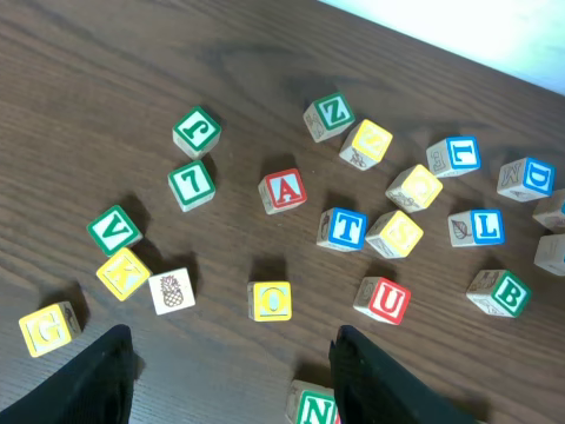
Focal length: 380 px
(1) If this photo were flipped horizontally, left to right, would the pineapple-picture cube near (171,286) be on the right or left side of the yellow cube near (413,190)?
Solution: right
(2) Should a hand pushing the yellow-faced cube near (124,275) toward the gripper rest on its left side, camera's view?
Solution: yes
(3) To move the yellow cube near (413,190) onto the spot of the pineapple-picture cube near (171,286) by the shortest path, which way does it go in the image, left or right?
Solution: left
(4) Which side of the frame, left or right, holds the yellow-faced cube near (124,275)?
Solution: left
